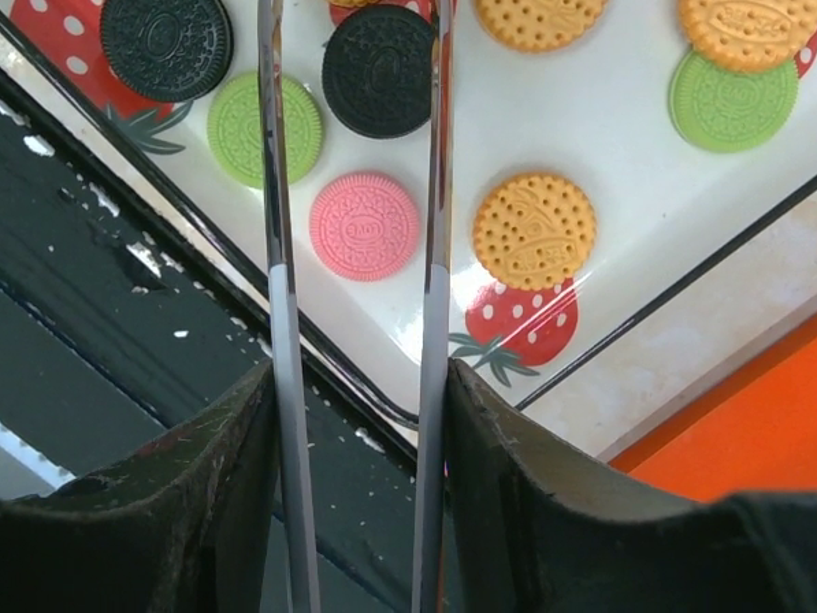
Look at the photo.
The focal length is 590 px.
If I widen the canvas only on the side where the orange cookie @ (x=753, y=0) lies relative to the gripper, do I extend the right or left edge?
right

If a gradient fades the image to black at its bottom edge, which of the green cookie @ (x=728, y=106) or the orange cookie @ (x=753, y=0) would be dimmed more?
the green cookie

